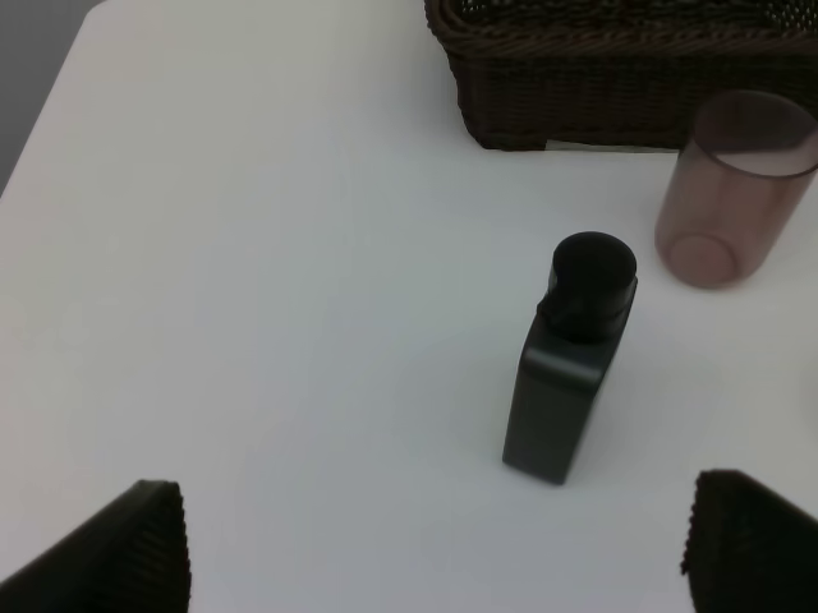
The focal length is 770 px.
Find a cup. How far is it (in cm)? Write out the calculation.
Pixel: (735, 192)
Edges: (698, 286), (777, 95)
Size in the image = √((777 - 698)² + (286 - 95)²) = 207 px
Physical size ≈ 10.8 cm
Depth = focal length × physical size / size in the image = 770 × 10.8 / 207 = 40.2 cm
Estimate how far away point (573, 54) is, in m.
0.43
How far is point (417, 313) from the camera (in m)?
0.44
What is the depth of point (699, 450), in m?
0.39
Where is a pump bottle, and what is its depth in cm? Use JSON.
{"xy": [569, 370], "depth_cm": 29.7}
